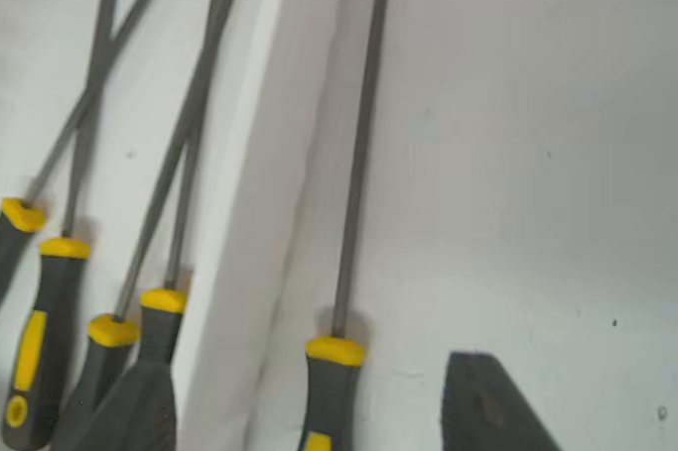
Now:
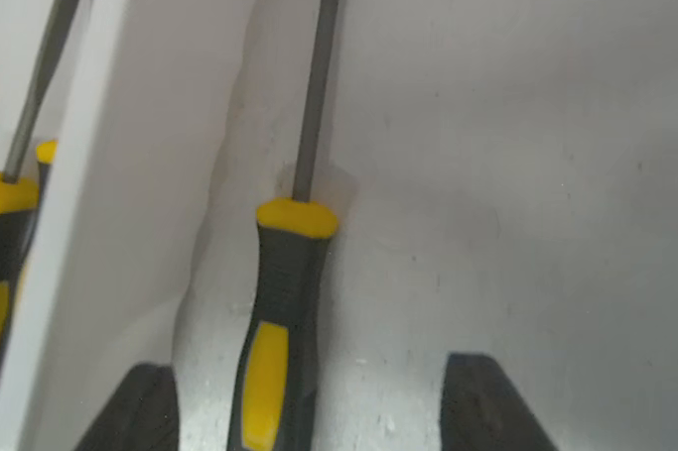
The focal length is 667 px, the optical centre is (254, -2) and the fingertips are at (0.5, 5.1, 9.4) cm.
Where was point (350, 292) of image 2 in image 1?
[375, 410]
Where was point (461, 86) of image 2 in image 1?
[450, 251]
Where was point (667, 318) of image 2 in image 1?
[602, 427]
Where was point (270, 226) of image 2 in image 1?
[317, 357]
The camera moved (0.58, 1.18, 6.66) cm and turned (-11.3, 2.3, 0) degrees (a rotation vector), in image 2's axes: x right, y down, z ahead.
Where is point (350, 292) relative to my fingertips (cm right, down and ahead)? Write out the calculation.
In image 1: (375, 410)
Lens distortion: small, but non-square pixels can throw off triangulation
Depth ≈ 13.8 cm
Right of the camera ≈ 2.0 cm
Down from the camera ≈ 5.7 cm
Offset = (right, down, depth) - fingertips = (2.0, 5.7, 13.8) - (0.5, 5.1, 9.4) = (1.5, 0.6, 4.4) cm
Between the fingers? no
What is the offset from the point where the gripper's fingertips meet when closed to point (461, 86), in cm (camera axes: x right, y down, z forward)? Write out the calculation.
In image 1: (450, 251)
Lens distortion: small
With the camera's turn undone = (450, 251) rotated by (11.3, -2.3, 0) degrees = (412, 107)
Shift in x = 412 - 461 = -49 px
Pixels from centre = 412 - 254 = 158 px
Depth = (focal length * move right - pixels from centre * move ahead) / shift = (667 * 0.58 - 158 * 6.66) / (-49) = (386.86 - 1052.28) / (-49) = -665.42 / (-49) = 13.6 cm
Right of the camera = (x - centre x) * depth / focal length = (461 - 254) * 13.6 / 667 = 4.2 cm
Down from the camera = (y - centre y) * depth / focal length = (86 - (-2)) * 13.6 / 667 = 1.8 cm
Offset = (right, down, depth) - fingertips = (4.2, 1.8, 13.6) - (0.5, 5.1, 9.4) = (3.7, -3.3, 4.2) cm
Between the fingers? no
